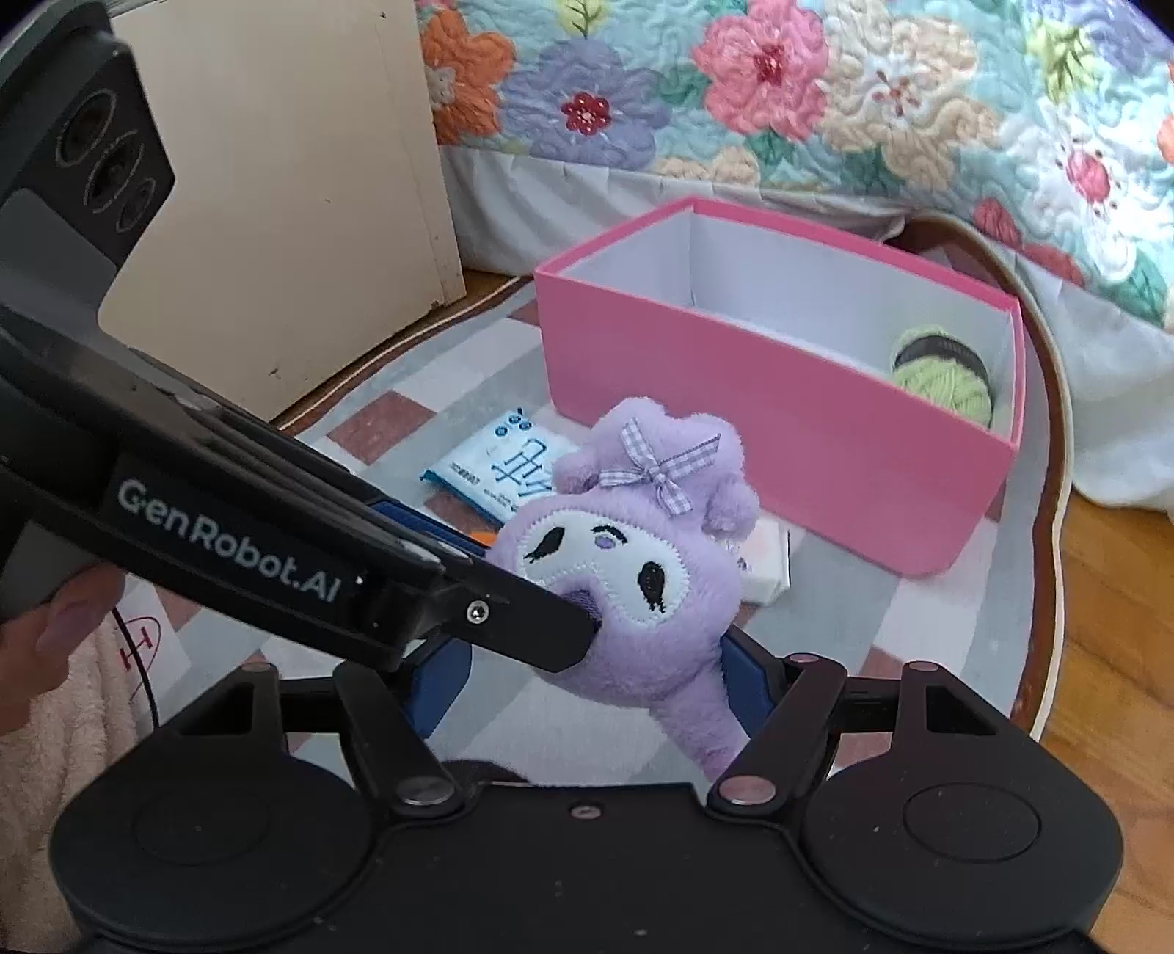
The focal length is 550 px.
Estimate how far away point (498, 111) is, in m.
0.43
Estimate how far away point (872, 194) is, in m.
0.36
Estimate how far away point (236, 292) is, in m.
0.34
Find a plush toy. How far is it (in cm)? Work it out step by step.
Pixel: (632, 566)
Edges: (585, 698), (741, 445)
Apparent span = √((741 - 585)² + (698 - 445)²) = 297 px
True span ≈ 8.3 cm
Depth = focal length · true span / apparent span = 550 · 8.3 / 297 = 15.4 cm
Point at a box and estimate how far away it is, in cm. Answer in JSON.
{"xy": [771, 412], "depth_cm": 26.5}
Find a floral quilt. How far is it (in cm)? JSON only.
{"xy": [808, 96], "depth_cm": 33.0}
